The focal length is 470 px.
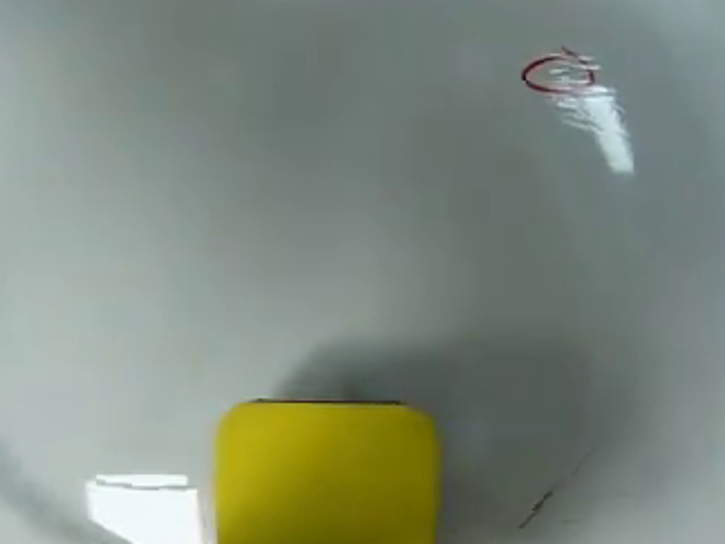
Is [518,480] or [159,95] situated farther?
[159,95]

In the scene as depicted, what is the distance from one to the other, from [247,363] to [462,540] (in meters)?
0.089

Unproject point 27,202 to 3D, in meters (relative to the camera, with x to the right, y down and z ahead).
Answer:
(-0.127, -0.035, 0.150)

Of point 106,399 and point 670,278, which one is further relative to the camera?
point 670,278

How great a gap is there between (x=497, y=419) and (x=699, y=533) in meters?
0.110

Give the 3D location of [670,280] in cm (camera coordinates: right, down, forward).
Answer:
(12.0, -0.3, 15.7)

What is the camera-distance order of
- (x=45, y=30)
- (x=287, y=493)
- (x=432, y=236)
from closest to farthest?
(x=287, y=493), (x=432, y=236), (x=45, y=30)

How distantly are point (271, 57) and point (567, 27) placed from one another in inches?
5.17

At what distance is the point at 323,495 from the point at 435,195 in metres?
0.106

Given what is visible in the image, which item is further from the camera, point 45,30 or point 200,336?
point 45,30

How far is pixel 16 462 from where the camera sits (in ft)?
0.414

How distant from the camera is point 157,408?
0.135 m

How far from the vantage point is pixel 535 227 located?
0.514ft

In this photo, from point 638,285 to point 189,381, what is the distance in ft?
0.529

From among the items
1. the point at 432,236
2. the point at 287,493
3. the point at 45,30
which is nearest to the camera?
the point at 287,493

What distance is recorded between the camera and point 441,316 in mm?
147

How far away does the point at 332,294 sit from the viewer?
0.481 feet

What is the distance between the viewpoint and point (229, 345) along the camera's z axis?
0.141 meters

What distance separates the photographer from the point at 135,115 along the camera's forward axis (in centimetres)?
16.0

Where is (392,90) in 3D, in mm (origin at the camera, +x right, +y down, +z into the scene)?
(12, -68, 166)

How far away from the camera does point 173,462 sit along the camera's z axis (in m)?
0.131

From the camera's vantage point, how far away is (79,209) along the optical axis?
150 mm

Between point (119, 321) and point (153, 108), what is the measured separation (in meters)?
0.082
